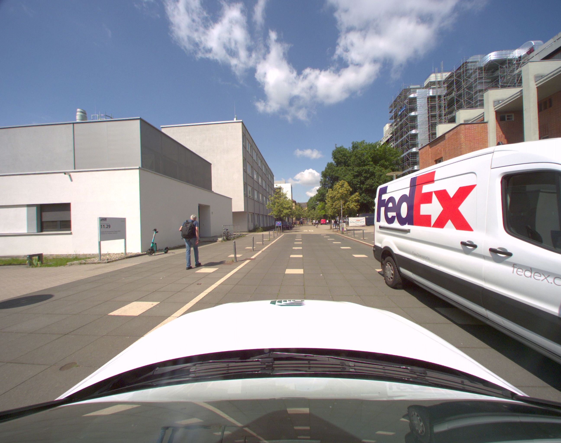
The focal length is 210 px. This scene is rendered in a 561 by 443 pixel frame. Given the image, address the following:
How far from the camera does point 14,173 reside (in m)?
13.7

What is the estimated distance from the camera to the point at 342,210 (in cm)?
2772

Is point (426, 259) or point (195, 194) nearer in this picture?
point (426, 259)

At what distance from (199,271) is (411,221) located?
19.5 ft

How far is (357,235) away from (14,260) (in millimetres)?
24129

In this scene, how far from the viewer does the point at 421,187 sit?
367cm

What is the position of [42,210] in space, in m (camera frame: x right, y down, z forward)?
(-13.21, -0.51, 11.46)

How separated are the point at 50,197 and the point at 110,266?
7.38 meters

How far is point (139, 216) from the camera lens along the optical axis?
10.8 metres

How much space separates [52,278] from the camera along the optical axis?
20.9ft

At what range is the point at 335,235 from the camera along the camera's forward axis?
2361 cm

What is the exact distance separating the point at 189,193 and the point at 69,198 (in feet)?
20.6

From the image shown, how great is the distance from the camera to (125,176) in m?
10.8

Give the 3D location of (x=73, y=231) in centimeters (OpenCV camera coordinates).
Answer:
(-1108, 57, 1104)

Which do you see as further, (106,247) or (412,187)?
(106,247)

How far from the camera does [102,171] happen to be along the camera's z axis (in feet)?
35.8

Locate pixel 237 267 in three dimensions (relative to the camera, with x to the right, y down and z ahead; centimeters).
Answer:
(-160, 161, 719)

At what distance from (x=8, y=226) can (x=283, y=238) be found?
56.0 feet

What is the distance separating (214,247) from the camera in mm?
13324

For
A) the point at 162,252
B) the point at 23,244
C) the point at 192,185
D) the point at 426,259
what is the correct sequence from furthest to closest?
the point at 192,185, the point at 23,244, the point at 162,252, the point at 426,259

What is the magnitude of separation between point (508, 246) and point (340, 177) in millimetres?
46669

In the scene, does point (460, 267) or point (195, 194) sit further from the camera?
point (195, 194)

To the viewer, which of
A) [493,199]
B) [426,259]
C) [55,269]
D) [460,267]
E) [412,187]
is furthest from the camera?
[55,269]
